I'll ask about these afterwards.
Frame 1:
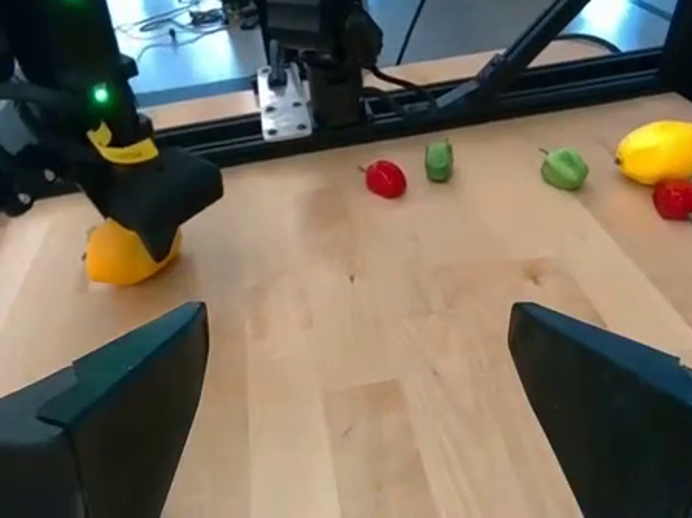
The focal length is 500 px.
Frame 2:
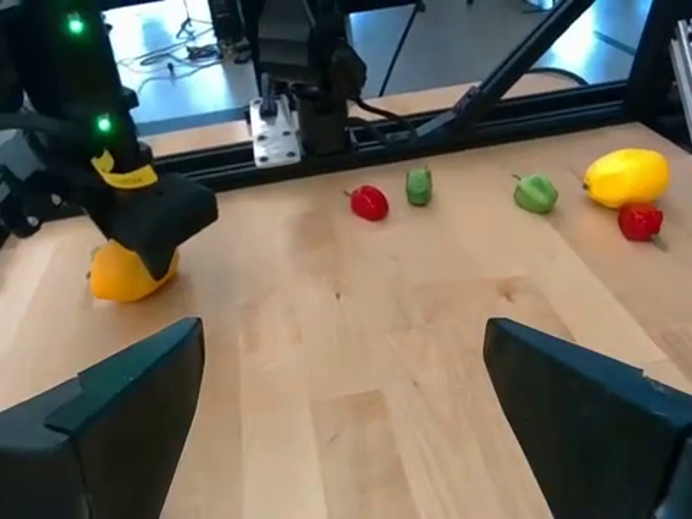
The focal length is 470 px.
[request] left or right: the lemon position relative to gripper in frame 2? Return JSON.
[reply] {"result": "right"}
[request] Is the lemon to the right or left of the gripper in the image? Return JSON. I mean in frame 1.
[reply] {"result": "right"}
